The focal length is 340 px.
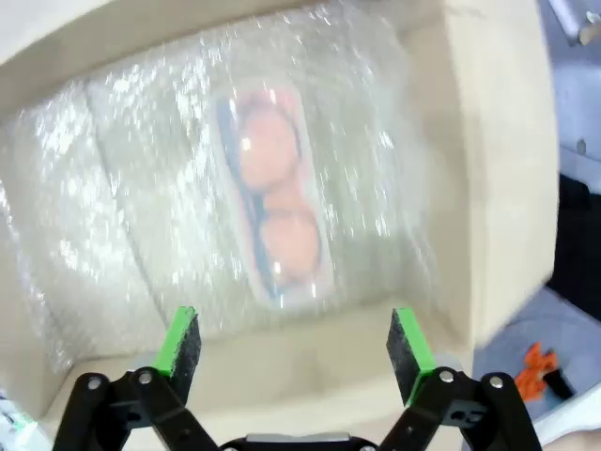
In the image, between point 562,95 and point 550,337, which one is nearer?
point 562,95

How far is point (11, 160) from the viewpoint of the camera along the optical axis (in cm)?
21.2

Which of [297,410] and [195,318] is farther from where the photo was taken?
[297,410]

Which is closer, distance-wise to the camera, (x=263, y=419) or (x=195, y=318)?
(x=195, y=318)

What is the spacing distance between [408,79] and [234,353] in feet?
0.785

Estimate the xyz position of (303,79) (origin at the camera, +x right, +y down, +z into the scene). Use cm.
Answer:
(0.2, -10.5, 21.8)

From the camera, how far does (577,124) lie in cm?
111.5

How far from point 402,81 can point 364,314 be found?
18.2 centimetres

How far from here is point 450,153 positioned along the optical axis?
0.568 ft

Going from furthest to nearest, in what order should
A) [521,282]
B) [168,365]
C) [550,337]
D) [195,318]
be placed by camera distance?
[550,337]
[521,282]
[195,318]
[168,365]

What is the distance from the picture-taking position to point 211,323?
0.915ft

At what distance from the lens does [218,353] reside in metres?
0.267

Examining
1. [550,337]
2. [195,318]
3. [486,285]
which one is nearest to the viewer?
[195,318]

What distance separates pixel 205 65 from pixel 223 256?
0.469ft

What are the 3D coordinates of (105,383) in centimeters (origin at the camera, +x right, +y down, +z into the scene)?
(-5.9, 4.6, 8.4)

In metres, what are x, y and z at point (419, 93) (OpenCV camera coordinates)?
(0.069, -0.082, 0.181)

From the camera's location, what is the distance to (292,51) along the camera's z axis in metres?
0.210

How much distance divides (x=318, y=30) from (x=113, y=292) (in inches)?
10.40

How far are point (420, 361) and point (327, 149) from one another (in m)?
0.167

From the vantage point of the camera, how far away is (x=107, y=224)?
24.1cm

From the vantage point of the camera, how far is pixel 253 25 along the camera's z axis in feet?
0.656

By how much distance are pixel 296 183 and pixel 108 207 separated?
149 millimetres

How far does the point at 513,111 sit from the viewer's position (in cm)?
15.7
